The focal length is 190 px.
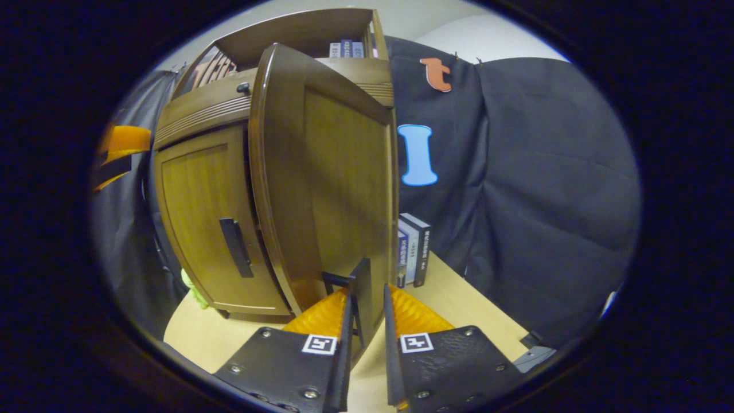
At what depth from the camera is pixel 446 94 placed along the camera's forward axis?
763mm

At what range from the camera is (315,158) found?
0.411 ft

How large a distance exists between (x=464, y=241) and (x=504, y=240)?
23.4cm

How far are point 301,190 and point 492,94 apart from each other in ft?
3.891

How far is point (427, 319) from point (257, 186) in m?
0.127

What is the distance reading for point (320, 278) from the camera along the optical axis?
0.134 metres

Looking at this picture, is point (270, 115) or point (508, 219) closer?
point (270, 115)

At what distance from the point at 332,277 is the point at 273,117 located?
13.2 cm

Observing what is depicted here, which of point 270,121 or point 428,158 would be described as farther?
point 428,158

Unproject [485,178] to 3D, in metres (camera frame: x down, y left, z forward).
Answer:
(-0.192, -0.607, 0.800)

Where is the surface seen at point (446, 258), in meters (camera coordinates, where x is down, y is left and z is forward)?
(0.292, -0.427, 0.905)

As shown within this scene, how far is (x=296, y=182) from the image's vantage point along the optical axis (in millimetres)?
112

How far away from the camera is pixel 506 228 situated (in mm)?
687

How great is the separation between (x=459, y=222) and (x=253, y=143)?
958 millimetres

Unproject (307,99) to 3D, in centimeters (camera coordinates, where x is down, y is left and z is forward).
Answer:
(-9.0, 4.3, 10.4)

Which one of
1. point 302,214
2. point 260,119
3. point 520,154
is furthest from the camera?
point 520,154

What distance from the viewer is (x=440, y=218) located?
0.866 metres

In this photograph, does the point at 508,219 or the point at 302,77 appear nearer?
the point at 302,77

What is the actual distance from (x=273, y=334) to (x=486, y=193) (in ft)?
3.273

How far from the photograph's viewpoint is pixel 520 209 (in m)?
0.624

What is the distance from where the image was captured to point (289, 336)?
0.201 ft

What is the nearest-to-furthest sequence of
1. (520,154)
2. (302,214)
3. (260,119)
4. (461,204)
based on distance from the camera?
(260,119), (302,214), (520,154), (461,204)

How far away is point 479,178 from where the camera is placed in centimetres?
81.4
